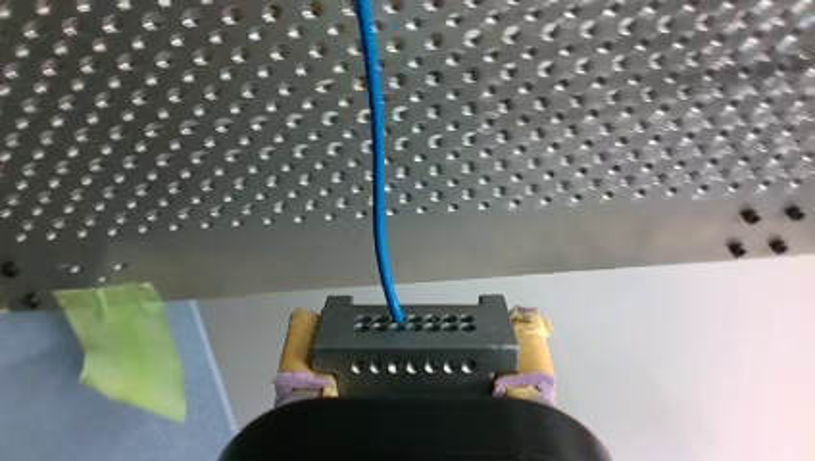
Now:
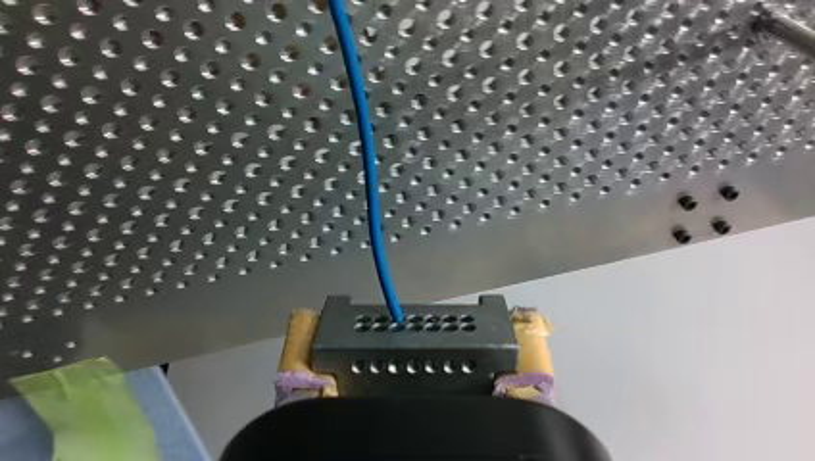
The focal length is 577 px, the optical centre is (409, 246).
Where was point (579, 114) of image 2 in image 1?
[629, 111]
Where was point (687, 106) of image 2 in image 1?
[739, 121]
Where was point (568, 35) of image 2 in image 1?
[635, 34]
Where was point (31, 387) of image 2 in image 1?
[72, 302]
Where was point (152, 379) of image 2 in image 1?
[187, 311]
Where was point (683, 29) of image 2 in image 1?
[747, 43]
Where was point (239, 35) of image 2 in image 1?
out of view
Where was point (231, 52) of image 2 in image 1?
out of view
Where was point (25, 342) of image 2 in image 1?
[74, 259]
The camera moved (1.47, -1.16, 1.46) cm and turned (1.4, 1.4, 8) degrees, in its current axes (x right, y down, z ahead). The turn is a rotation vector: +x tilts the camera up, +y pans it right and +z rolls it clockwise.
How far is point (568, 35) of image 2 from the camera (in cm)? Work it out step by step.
Same point in image 1: (635, 34)
Lens distortion: small
Corrected for the turn = (635, 34) rotated by (-1.4, -1.4, -8) degrees = (587, 24)
Parallax in x = 587 - 568 = 19 px
Pixels from centre = 587 - 409 = 178 px
Depth = (focal length * move right - pixels from centre * move ahead) / parallax = (577 * 1.47 - 178 * 1.46) / 19 = (848.19 - 259.88) / 19 = 588.31 / 19 = 31.0 cm
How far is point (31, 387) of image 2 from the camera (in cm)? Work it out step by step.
Same point in image 1: (72, 302)
Lens distortion: small
Corrected for the turn = (72, 302) rotated by (-1.4, -1.4, -8) degrees = (64, 365)
Parallax in x = 64 - 31 = 33 px
Pixels from centre = 64 - 409 = -345 px
Depth = (focal length * move right - pixels from centre * move ahead) / parallax = (577 * 1.47 - (-345) * 1.46) / 33 = (848.19 - (-503.7)) / 33 = 1351.89 / 33 = 41.0 cm
